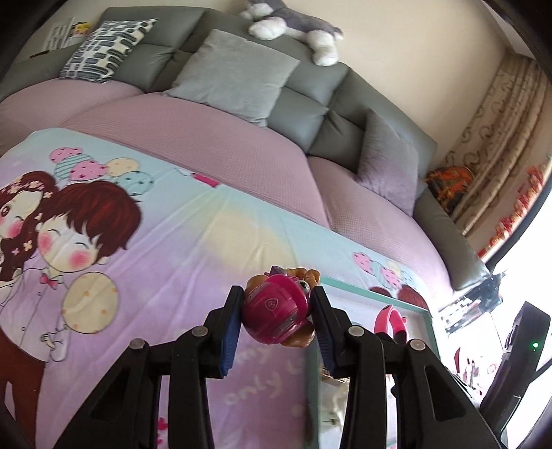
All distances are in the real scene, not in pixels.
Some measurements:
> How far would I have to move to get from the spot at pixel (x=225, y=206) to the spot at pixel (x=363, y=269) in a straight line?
approximately 27.2cm
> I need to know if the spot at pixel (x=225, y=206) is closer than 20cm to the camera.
no
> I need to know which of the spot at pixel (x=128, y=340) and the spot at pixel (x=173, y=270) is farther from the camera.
the spot at pixel (x=173, y=270)
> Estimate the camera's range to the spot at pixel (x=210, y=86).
approximately 57.1cm
